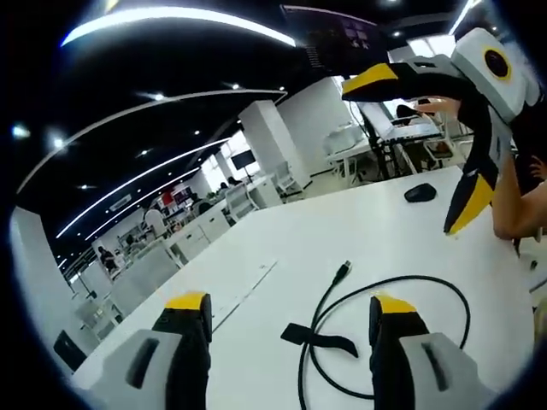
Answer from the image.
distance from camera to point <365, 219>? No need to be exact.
roughly 47 centimetres
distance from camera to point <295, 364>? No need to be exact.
roughly 19 centimetres
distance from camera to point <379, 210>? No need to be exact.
roughly 47 centimetres
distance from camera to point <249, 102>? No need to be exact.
roughly 407 centimetres
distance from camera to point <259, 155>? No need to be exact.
roughly 437 centimetres
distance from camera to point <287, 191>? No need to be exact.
roughly 393 centimetres
